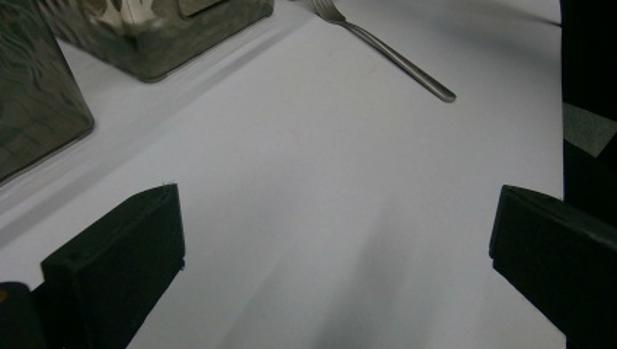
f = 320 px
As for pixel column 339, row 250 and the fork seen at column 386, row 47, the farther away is the fork seen at column 386, row 47.
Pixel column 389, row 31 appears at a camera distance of 30.4 centimeters.
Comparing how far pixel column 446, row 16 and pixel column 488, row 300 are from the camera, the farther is pixel column 446, row 16.
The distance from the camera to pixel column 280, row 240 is 15.3 centimeters.
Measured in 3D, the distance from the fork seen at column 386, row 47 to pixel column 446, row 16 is 12.4 centimeters.
